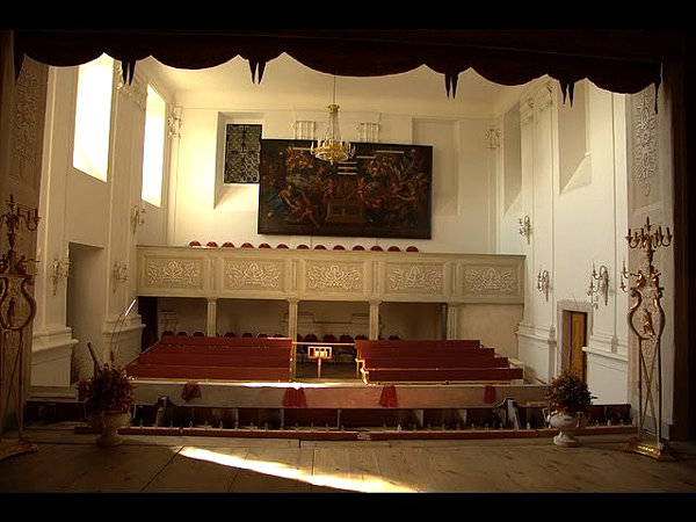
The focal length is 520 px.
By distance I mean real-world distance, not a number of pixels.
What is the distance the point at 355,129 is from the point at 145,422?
1025 cm

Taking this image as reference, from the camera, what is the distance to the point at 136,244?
1077 centimetres

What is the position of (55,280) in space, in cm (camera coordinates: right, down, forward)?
(-408, 27, 729)

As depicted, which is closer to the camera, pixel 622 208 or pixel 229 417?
pixel 229 417

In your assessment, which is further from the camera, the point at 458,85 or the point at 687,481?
the point at 458,85

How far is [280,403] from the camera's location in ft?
19.9

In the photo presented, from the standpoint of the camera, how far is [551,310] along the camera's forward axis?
33.8 ft

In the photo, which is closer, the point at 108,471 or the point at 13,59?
the point at 108,471

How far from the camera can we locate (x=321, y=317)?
1338cm

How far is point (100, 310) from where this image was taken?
9117mm

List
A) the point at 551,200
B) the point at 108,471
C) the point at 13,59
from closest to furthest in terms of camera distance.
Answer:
the point at 108,471 < the point at 13,59 < the point at 551,200

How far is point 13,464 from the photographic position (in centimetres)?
354

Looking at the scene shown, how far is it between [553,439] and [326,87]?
10541 mm

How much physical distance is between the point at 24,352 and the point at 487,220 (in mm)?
11357

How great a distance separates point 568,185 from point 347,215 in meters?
5.38

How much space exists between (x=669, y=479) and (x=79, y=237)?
812 centimetres

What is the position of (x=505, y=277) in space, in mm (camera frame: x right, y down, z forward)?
(3489, 373, 11609)

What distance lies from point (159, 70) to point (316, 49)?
8.75 metres

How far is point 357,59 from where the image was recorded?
4.58 m

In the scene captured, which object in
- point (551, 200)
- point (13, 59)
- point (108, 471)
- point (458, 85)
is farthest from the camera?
point (458, 85)

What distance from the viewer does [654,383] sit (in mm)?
4797

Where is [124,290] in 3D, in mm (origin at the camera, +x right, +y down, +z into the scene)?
(-4309, 571, 10094)

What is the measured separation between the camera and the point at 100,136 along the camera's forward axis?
916 centimetres
